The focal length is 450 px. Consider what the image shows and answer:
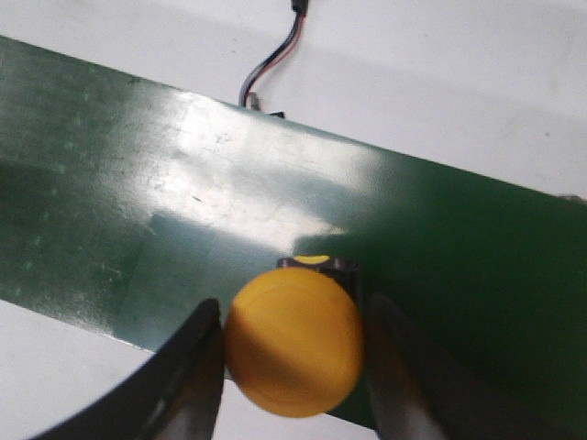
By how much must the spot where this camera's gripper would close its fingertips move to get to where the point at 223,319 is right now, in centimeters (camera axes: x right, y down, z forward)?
(-2.8, 1.0, 5.4)

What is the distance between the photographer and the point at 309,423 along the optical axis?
30.9 centimetres

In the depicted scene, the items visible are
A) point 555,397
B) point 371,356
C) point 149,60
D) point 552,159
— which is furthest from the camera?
point 149,60

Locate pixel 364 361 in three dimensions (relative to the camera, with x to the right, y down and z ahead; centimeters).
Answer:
(1.8, 3.7, 11.1)

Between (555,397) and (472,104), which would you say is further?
(472,104)

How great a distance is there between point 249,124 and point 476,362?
17.6cm

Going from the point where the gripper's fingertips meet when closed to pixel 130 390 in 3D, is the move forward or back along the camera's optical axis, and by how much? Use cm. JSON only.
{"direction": "back", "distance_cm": 4.3}

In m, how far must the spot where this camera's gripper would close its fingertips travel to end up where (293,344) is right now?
0.01

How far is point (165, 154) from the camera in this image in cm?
25.8

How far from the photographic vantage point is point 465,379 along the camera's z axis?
0.08 metres

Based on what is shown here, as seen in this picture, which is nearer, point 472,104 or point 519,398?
point 519,398

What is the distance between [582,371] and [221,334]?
0.22m

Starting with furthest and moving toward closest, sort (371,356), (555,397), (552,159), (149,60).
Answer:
(149,60) > (552,159) > (555,397) > (371,356)

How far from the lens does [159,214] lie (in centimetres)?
25.6

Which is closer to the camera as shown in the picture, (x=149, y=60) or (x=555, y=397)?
(x=555, y=397)

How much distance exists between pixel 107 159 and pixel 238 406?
0.614ft

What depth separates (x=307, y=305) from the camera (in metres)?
0.11

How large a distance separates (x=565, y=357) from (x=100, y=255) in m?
0.26

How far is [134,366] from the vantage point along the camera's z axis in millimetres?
322

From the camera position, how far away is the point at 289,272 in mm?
113

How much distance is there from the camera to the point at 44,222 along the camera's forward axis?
26.2 centimetres

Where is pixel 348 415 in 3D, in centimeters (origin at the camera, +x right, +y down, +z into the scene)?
(3.1, 10.9, 24.0)

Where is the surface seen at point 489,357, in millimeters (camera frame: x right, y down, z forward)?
(103, 77, 236)

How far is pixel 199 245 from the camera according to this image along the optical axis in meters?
0.25

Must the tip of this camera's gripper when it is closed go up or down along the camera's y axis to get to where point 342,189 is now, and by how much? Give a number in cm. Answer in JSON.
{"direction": "up", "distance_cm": 4.3}

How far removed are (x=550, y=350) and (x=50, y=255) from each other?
0.28 meters

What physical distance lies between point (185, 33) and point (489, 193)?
0.24 metres
